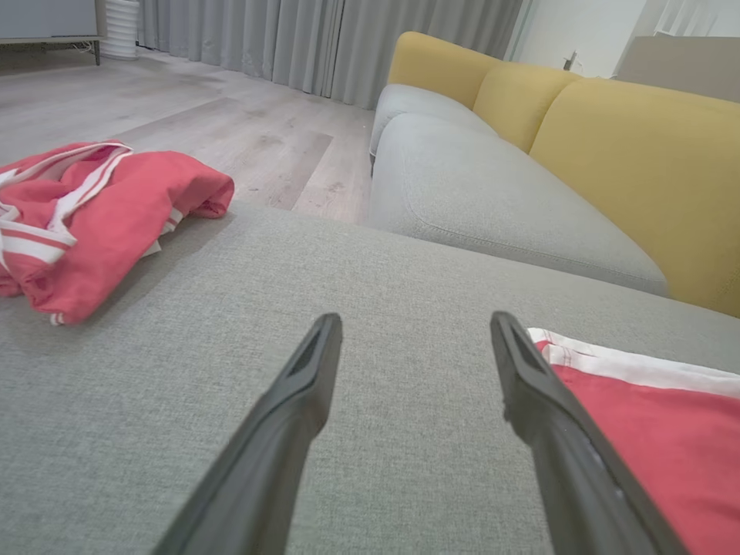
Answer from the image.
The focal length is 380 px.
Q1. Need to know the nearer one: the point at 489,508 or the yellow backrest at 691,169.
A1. The point at 489,508.

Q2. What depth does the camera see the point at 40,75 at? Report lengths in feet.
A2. 6.5 ft.

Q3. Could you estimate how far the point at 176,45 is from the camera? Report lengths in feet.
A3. 11.0 ft.

